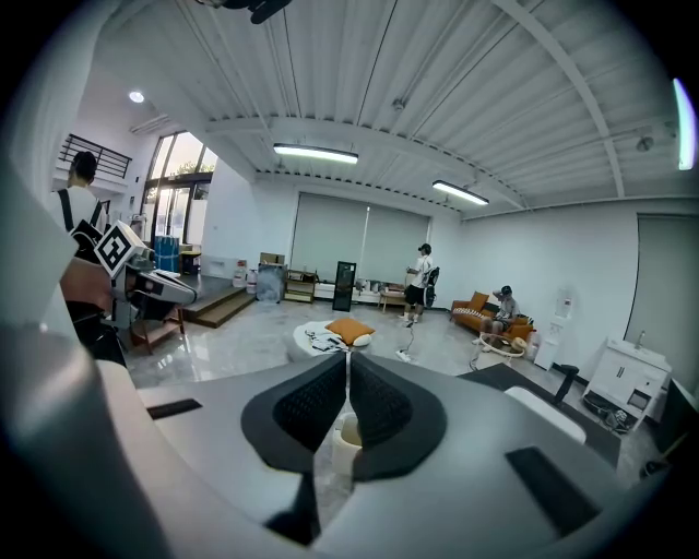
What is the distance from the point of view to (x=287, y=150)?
181.3 cm

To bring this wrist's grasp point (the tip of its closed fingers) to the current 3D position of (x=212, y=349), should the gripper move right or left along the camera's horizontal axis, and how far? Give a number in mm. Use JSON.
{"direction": "left", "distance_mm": 1549}

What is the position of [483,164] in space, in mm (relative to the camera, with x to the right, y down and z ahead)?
(1943, -1648, 1799)

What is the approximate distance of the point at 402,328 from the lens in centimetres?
294.7

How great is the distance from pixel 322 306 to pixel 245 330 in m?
1.733

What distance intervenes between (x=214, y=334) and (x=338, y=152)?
2861 millimetres

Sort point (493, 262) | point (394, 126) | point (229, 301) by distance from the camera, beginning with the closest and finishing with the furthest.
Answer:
point (394, 126)
point (229, 301)
point (493, 262)

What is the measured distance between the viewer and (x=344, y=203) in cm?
386.9

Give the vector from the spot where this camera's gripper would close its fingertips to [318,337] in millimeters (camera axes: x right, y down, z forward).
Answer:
(-369, 643, 1641)

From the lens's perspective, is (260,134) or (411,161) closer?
(260,134)

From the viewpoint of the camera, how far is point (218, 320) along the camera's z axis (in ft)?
6.238

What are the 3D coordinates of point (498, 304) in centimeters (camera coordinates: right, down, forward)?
(308.7, 61.2, 280.6)

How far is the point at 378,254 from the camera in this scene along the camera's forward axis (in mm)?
4099

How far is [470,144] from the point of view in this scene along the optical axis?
1529 millimetres

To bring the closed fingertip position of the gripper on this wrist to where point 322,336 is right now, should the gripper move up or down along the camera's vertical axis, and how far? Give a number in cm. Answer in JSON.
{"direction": "down", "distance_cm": 62.6}

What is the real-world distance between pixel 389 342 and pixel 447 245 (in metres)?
3.207

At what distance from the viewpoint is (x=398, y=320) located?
331.1cm

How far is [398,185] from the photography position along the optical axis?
3.317 metres

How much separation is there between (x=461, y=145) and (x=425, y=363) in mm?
2886

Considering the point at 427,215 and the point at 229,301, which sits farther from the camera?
the point at 427,215

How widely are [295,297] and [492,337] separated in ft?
11.922

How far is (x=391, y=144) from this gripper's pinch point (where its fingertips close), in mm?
2458

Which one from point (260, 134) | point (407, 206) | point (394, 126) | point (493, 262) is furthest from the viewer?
point (407, 206)

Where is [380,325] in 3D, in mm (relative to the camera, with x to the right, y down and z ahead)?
(517, 928, 2928)

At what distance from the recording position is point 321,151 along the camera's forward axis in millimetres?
1840

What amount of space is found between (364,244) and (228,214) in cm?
344.0

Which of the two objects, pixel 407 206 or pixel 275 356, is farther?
pixel 407 206
